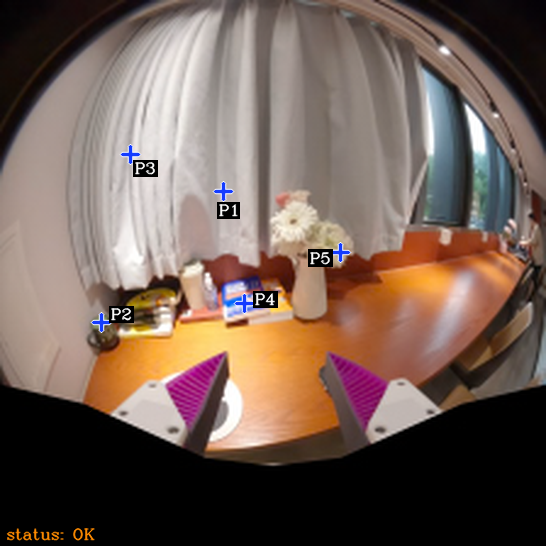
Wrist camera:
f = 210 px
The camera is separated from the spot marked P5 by 21.4 in.
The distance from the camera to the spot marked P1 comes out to 26.1 in.
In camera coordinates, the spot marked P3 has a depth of 16.1 in.
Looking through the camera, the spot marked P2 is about 19.5 in away.
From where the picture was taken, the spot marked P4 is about 27.0 in away.
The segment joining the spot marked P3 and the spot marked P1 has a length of 13.4 in.
